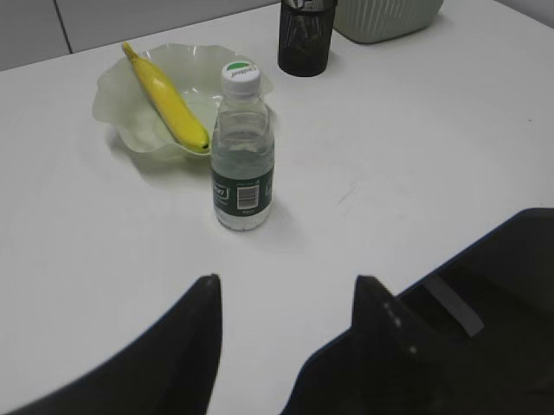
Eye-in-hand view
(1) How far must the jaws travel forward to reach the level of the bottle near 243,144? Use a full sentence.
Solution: The along-axis distance from the fingertips to the bottle near 243,144 works out to 0.25 m.
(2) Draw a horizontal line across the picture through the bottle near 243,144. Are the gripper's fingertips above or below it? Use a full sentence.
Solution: In the picture, the gripper's fingertips are below the bottle near 243,144.
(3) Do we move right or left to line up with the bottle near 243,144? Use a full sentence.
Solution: From the hand's current position, the bottle near 243,144 is to the left.
